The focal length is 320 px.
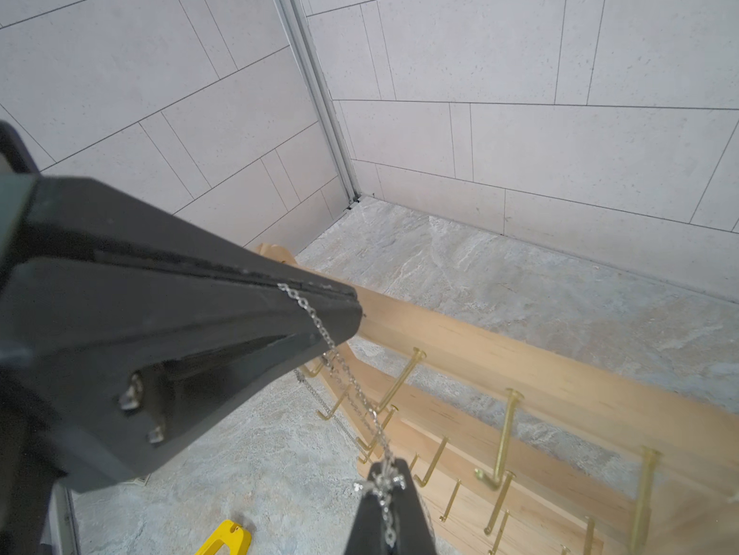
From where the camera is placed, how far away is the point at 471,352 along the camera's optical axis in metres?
0.117

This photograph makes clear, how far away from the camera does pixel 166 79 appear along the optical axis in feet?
1.809

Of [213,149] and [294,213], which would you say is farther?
[294,213]

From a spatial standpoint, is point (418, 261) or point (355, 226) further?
point (355, 226)

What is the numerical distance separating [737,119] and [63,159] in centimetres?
82.1

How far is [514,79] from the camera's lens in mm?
417

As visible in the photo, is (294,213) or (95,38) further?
(294,213)

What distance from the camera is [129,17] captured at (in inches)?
19.89

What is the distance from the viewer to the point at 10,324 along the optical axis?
5.7 centimetres

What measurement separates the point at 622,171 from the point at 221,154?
64.8cm

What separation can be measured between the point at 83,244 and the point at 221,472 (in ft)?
1.456

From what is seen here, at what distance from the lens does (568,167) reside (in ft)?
1.397

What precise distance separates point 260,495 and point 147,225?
403 millimetres

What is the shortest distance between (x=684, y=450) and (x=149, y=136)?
70.4 cm

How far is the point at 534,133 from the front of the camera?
437mm

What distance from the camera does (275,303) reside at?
94mm

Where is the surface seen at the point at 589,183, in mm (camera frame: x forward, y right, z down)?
(416, 295, -116)

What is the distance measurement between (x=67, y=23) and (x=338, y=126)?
42.8 cm

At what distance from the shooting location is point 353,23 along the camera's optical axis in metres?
0.550

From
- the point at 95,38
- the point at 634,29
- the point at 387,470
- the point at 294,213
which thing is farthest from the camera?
the point at 294,213

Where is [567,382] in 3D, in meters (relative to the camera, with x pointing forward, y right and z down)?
(0.099, 0.065, 0.032)

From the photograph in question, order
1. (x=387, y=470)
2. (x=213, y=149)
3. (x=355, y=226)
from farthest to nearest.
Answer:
(x=355, y=226) > (x=213, y=149) > (x=387, y=470)

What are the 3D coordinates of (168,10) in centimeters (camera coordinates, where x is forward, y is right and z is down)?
(53.0, -30.7, -38.3)
